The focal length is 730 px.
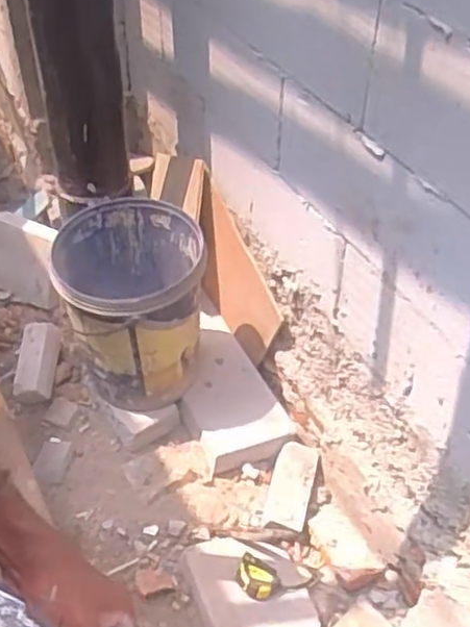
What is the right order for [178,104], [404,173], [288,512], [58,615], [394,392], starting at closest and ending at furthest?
[58,615] < [404,173] < [394,392] < [288,512] < [178,104]

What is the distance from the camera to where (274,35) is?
1278 millimetres

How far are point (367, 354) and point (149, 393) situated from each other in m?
0.471

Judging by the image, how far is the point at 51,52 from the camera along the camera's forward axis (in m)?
1.544

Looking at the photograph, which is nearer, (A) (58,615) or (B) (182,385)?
(A) (58,615)

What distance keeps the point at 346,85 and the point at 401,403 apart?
52.0 centimetres

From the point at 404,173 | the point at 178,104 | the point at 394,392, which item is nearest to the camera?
the point at 404,173

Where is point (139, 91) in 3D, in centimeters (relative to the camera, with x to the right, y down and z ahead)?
(-25.6, -58.0, 194.4)

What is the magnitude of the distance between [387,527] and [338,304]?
0.429 m

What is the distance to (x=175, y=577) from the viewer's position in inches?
55.55

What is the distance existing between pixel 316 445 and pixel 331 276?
0.414m

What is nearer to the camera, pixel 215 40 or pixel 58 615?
pixel 58 615

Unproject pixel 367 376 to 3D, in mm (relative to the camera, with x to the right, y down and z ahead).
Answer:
(237, 117, 1351)

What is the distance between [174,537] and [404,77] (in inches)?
37.86

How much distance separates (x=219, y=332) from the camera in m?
1.786

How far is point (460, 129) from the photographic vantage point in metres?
0.952

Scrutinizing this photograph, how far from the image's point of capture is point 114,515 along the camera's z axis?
60.30 inches

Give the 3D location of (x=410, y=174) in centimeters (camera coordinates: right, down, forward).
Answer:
(24.0, -19.1, 106.7)

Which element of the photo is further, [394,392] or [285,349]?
[285,349]

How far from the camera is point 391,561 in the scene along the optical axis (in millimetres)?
1400

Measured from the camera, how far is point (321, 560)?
57.57 inches

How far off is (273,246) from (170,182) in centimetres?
60.0

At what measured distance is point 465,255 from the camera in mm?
1008
